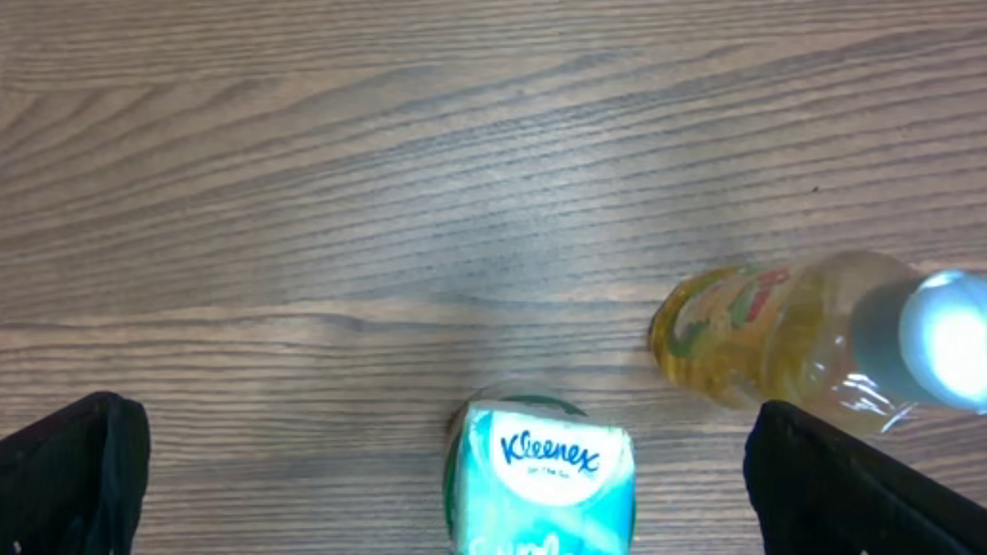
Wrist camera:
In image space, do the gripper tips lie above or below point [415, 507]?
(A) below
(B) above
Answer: B
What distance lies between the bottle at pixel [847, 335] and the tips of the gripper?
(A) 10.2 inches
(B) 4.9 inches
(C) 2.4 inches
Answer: B
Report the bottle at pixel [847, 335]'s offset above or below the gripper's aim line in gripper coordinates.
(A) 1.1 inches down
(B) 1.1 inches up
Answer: A
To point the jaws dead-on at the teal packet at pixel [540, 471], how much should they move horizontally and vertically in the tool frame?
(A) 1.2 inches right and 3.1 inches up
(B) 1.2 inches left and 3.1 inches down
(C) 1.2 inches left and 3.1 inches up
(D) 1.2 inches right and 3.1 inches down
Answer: D
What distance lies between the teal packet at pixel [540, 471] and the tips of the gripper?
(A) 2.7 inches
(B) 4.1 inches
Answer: B
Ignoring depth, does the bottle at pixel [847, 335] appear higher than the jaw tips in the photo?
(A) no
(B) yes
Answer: B
